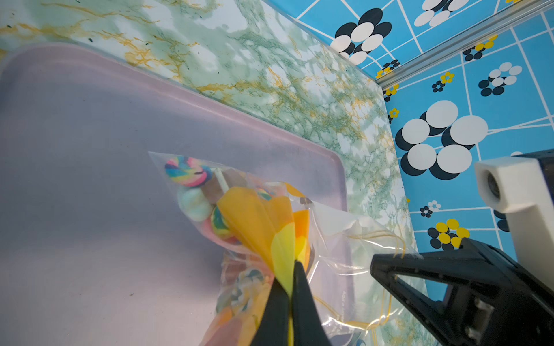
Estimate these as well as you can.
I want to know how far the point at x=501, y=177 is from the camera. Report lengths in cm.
approx. 12.6 centimeters
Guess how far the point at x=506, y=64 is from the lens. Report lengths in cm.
approx. 49.2 centimeters
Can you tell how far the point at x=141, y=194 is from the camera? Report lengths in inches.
approx. 6.4 inches
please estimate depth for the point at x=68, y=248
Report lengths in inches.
approx. 5.2 inches
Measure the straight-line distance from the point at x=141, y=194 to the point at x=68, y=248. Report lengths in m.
approx. 0.050 meters
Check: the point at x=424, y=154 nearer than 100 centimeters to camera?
yes
